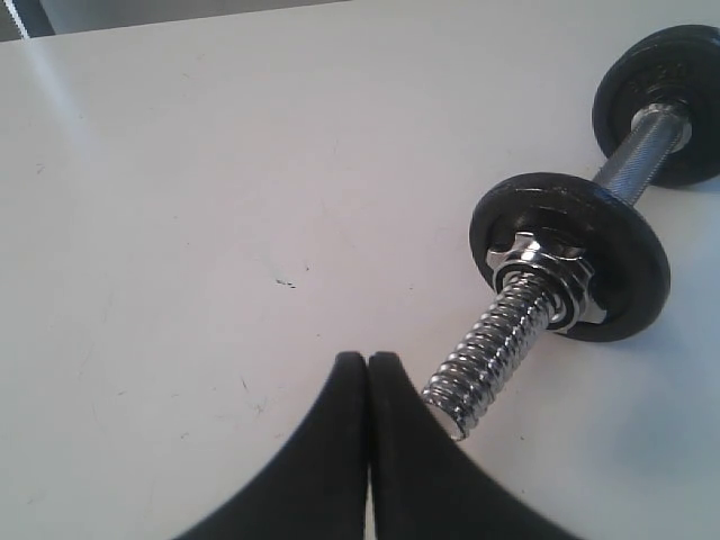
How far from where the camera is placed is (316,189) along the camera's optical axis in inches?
15.22

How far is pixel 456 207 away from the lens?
359mm

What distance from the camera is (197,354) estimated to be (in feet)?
0.941

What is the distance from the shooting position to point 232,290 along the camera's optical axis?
1.046 feet

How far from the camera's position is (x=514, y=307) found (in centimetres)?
22.9

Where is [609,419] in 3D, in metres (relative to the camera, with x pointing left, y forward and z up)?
(-0.110, 0.245, -0.076)

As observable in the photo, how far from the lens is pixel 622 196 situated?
269mm

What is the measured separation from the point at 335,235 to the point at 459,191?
0.297ft

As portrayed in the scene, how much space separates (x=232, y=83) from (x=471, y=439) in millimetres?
412

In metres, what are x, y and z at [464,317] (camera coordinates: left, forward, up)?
(-0.055, 0.289, -0.038)

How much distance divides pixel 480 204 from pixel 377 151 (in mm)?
168

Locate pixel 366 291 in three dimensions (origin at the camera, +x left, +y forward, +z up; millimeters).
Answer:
(-5, 308, -26)

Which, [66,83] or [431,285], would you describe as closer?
[431,285]

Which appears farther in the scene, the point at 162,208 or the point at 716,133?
the point at 162,208

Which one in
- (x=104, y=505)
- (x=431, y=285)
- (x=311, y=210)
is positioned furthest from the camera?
(x=311, y=210)

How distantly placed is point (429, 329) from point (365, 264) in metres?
0.060

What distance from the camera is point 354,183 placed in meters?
0.387

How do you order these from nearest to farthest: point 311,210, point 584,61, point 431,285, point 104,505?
point 104,505 < point 431,285 < point 311,210 < point 584,61

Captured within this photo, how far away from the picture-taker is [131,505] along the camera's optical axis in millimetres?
233

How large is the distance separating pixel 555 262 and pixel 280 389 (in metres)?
0.139

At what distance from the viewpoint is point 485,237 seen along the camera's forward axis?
0.270m

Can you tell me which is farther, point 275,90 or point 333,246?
point 275,90
